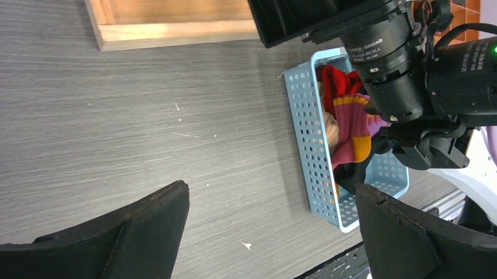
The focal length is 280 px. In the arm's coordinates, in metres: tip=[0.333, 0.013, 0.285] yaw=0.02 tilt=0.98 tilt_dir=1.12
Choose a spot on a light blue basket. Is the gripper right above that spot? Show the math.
Light blue basket: pixel (332, 207)
Spot straight below the gripper: (160, 159)
Gap right in the image ≈ 0.255 m
Gap up in the image ≈ -0.088 m
Image right, in the arm's axes = (cos(yaw), sin(yaw)) = (cos(0.02), sin(0.02)) = (1.000, 0.020)
Image up, in the arm's axes = (-sin(yaw), cos(yaw)) = (-0.020, 1.000)
Move = gap right * image right + gap up * image up = 0.255 * (1.000, 0.020) + (-0.088) * (-0.020, 1.000) = (0.257, -0.083) m
Target = tip + move = (0.333, 0.013) + (0.257, -0.083) = (0.590, -0.070) m
Distance to move = sqrt(0.257^2 + (-0.083)^2) = 0.270 m
Lined up (within 0.02 m)? 0.270 >= 0.02, so no
